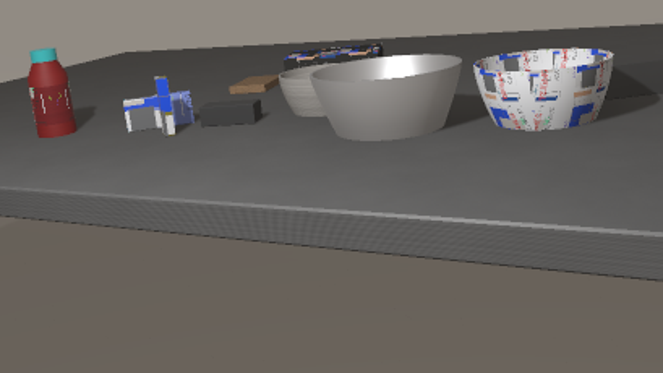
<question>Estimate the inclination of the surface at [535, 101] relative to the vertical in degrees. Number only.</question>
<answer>17</answer>
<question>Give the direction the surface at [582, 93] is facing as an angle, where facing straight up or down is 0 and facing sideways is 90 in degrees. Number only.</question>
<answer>74</answer>
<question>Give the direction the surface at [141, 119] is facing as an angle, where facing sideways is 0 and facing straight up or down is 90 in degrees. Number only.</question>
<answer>0</answer>
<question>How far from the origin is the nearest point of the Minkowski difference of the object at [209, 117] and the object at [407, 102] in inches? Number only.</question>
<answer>3.9</answer>
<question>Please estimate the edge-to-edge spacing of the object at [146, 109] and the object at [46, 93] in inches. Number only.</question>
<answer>2.9</answer>
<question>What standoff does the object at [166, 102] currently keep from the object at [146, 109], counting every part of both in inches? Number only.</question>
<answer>1.6</answer>
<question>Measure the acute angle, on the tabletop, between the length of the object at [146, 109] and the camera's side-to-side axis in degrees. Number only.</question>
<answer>14</answer>
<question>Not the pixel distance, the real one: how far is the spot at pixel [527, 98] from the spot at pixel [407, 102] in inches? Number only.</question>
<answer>4.0</answer>
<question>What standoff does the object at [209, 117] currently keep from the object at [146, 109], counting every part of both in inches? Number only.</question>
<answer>0.7</answer>
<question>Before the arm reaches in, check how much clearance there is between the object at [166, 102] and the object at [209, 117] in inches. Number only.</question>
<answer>1.3</answer>
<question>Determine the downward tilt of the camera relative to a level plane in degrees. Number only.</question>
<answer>16</answer>
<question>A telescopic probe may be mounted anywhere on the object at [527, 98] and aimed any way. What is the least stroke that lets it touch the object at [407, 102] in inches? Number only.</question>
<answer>0.4</answer>
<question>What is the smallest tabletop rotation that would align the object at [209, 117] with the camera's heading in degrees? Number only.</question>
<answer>76</answer>
